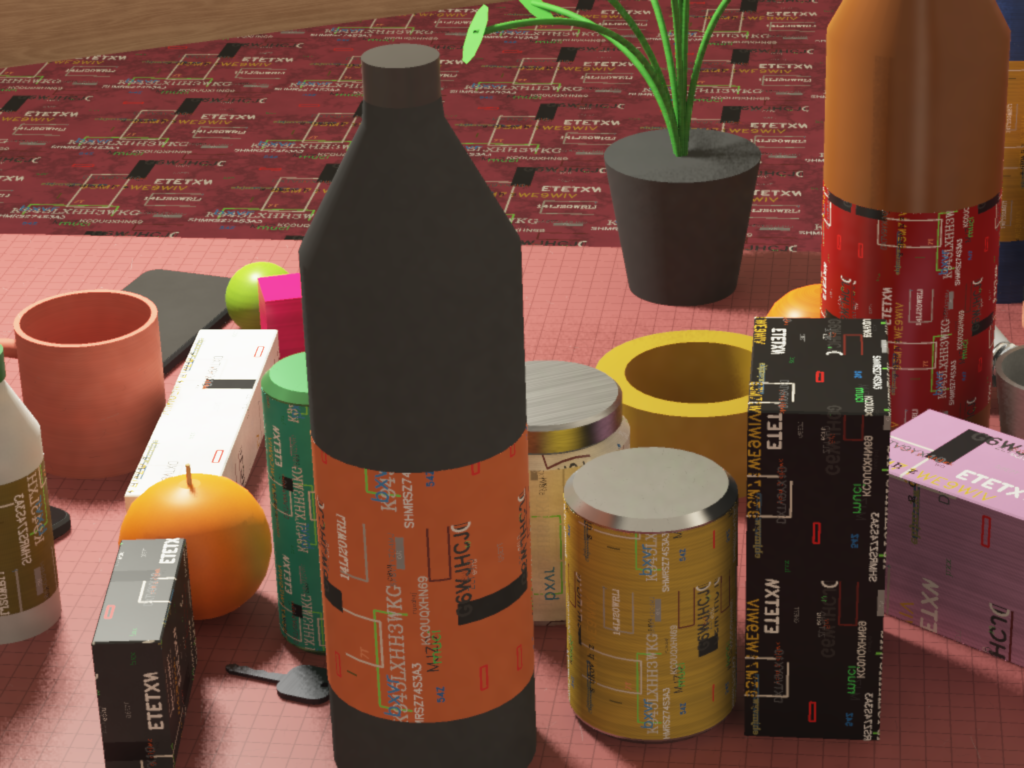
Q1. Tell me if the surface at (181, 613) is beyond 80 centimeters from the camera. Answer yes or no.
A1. yes

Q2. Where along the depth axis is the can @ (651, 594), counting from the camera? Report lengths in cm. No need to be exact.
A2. 108 centimeters

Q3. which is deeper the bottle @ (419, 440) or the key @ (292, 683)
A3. the key

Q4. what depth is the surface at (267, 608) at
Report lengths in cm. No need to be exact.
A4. 123 centimeters

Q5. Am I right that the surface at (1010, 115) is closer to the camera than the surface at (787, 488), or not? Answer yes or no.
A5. no

